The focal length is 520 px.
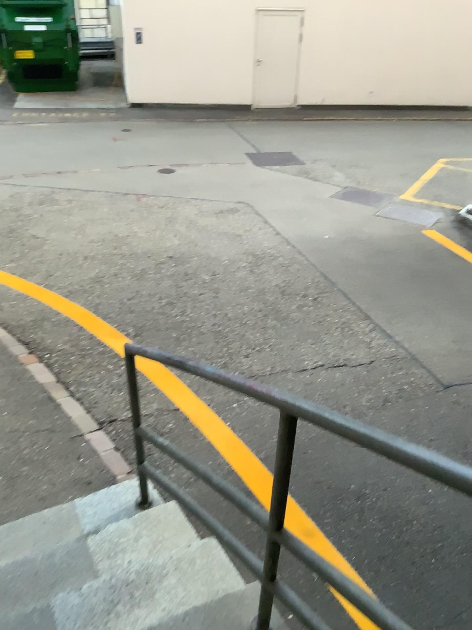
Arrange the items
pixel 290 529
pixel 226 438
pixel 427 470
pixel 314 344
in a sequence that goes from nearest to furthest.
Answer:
pixel 427 470, pixel 226 438, pixel 290 529, pixel 314 344

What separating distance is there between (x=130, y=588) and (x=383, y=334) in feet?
9.17

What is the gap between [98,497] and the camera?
261 centimetres

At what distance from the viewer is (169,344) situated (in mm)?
4023

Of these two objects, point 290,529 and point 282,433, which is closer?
point 282,433

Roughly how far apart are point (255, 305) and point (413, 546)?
2393 mm

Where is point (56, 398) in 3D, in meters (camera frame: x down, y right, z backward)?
(0.58, -1.15, -3.37)

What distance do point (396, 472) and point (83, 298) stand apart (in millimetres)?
2938

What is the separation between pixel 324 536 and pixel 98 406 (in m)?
1.63

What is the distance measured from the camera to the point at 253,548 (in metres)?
2.37

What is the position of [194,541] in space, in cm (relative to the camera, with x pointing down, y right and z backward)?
(98, -17, -221)

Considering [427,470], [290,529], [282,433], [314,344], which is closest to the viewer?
[427,470]

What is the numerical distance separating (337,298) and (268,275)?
700 mm

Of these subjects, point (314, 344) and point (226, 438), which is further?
point (314, 344)

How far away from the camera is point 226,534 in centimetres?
176

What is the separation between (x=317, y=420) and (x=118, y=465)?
2099mm

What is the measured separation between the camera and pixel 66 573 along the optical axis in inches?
83.0

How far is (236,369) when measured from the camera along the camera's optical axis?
3.72 metres

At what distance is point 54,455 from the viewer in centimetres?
294

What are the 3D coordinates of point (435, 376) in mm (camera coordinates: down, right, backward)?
(475, 1392, -3633)

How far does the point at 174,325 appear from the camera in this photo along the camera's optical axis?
421 cm

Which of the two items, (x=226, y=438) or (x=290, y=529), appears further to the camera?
(x=290, y=529)

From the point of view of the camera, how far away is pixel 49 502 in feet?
8.62
